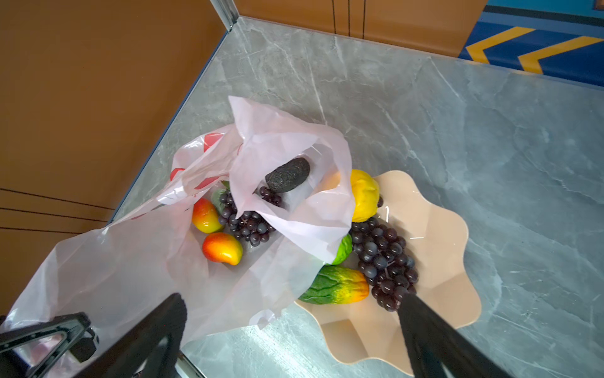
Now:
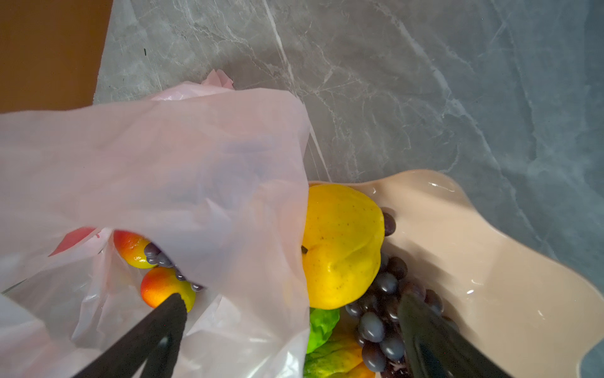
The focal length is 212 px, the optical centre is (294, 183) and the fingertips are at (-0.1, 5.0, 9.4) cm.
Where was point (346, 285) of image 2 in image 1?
[366, 202]
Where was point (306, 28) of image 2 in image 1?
[337, 105]
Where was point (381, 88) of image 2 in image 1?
[376, 140]
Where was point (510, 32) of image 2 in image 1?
[435, 125]
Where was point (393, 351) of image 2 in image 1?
[381, 264]
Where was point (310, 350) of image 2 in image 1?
[338, 257]
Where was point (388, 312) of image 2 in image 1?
[380, 243]
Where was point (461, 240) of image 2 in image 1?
[414, 209]
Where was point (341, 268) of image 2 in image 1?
[365, 193]
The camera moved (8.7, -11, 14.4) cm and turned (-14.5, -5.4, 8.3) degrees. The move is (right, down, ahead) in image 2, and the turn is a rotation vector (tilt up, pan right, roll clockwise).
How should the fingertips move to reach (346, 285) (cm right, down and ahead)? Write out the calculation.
Match in image 1: (366, 202)
Lens distortion: small
With the camera's turn undone = (366, 202) rotated by (14.5, 5.4, -8.3) degrees = (389, 135)
Shift in y = 135 - 285 = -150 px
Pixels from centre = 135 - 183 = -48 px
Depth = (focal length * move down - pixels from centre * move ahead) / shift = (212 * (-11) - (-48) * 14.4) / (-150) = (-2332 - (-691.2)) / (-150) = -1640.8 / (-150) = 10.9 cm
Right of the camera ≈ 2.6 cm
Down from the camera ≈ 4.9 cm
From the fingertips = (right, down, depth) - fingertips = (2.6, 4.9, 10.9) - (-0.1, 5.0, 9.4) = (2.7, -0.1, 1.5) cm
Would closing now pinch that exact spot? maybe
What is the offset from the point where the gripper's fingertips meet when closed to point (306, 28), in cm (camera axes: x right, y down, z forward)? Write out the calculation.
Match in image 1: (337, 105)
Lens distortion: small
With the camera's turn undone = (337, 105) rotated by (14.5, 5.4, -8.3) degrees = (348, 25)
Shift in x = 348 - 306 = 42 px
Pixels from centre = 348 - 294 = 54 px
Depth = (focal length * move right - pixels from centre * move ahead) / shift = (212 * 8.7 - 54 * 14.4) / 42 = (1844.4 - 777.6) / 42 = 1066.8 / 42 = 25.4 cm
Right of the camera ≈ 1.4 cm
Down from the camera ≈ -17.3 cm
From the fingertips = (right, down, depth) - fingertips = (1.4, -17.3, 25.4) - (-0.1, 5.0, 9.4) = (1.5, -22.3, 16.0) cm
Would closing now pinch that exact spot? no
